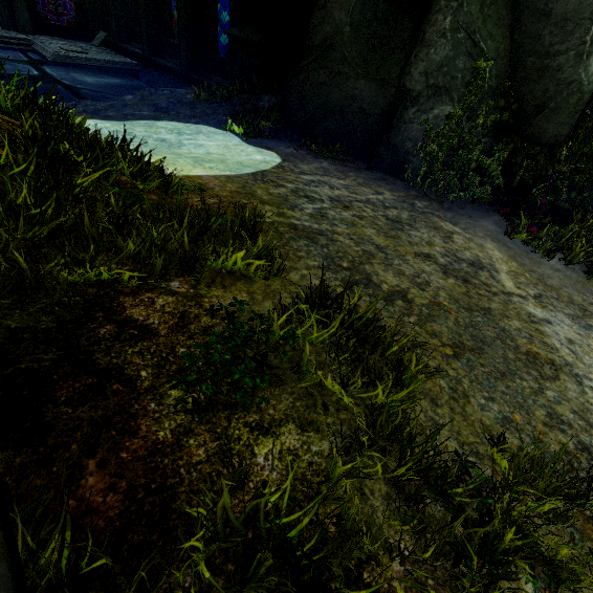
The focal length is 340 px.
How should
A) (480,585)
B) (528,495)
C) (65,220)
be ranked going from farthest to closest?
(65,220) > (528,495) > (480,585)

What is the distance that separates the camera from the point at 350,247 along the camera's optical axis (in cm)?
395

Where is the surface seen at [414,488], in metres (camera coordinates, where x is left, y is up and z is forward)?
(-0.58, -0.94, 1.61)

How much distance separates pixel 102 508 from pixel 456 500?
1.62 m

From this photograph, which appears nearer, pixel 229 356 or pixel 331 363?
pixel 229 356

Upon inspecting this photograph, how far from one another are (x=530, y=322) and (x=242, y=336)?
11.1ft

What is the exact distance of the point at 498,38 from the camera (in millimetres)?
5722

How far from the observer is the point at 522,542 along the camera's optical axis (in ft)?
4.67

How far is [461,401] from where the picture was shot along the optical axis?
236cm

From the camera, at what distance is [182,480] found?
1422mm

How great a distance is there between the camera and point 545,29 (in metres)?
5.37

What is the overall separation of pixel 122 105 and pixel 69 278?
9.03 m

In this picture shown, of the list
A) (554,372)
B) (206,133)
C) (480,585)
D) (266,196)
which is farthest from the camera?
(206,133)

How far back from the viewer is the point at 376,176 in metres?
7.27

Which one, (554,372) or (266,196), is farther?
(266,196)

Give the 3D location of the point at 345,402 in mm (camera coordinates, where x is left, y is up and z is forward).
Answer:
(-300, -655, 2036)

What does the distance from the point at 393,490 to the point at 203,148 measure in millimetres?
6944

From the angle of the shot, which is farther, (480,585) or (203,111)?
(203,111)

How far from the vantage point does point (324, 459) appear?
170 cm

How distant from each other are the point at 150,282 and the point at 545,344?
150 inches

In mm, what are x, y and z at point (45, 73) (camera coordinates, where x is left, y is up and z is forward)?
(8214, 7285, 11428)

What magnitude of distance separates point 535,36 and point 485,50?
0.75m

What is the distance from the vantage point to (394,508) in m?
1.47
